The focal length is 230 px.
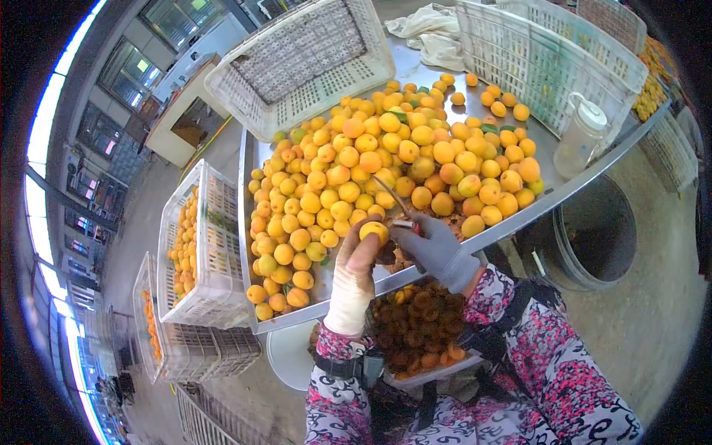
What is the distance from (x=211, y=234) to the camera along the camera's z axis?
54.0 centimetres

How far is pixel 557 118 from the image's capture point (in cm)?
36.3

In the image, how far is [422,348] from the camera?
0.480 meters

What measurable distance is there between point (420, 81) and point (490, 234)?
54.2 centimetres

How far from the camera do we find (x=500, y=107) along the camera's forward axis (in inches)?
17.61

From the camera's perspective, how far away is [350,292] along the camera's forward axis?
28.0cm

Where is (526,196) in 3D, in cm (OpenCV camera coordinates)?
(30.5, -5.3, 35.7)

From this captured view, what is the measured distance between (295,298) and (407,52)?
904 millimetres

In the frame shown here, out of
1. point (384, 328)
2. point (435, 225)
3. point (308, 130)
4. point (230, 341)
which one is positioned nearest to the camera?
point (435, 225)

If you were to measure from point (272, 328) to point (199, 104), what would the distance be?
9.863 ft

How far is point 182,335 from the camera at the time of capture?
0.538 meters

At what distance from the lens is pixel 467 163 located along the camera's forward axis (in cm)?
39.8

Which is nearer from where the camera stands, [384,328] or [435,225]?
[435,225]

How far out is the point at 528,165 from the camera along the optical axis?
0.342m

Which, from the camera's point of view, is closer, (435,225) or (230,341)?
(435,225)

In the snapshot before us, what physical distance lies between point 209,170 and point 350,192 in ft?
1.886

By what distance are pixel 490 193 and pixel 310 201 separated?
1.182ft

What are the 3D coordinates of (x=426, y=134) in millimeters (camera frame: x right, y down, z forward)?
(114, -176, 412)

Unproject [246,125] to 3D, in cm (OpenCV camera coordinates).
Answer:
(-39.6, -32.1, 61.3)

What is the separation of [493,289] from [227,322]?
2.729ft

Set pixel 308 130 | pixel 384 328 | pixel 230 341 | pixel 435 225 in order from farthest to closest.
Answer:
pixel 230 341 → pixel 308 130 → pixel 384 328 → pixel 435 225

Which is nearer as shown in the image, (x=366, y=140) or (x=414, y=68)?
(x=366, y=140)

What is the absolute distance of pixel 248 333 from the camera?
0.859 metres
